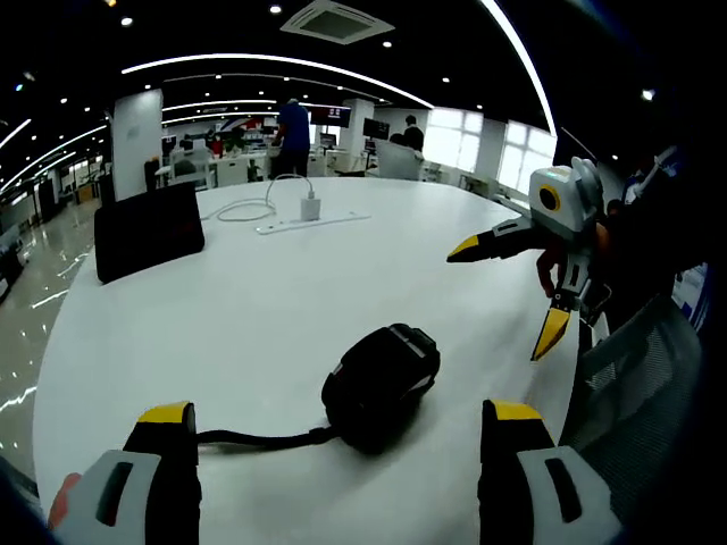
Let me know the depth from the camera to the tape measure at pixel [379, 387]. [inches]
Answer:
5.2 inches
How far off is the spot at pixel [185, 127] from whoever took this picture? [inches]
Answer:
167.2 inches
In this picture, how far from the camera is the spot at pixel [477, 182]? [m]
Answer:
4.072 metres
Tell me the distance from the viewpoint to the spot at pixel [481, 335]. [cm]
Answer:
27.8 centimetres
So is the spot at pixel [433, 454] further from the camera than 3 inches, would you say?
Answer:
Yep
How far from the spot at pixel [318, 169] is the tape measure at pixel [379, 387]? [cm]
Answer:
384.7 centimetres
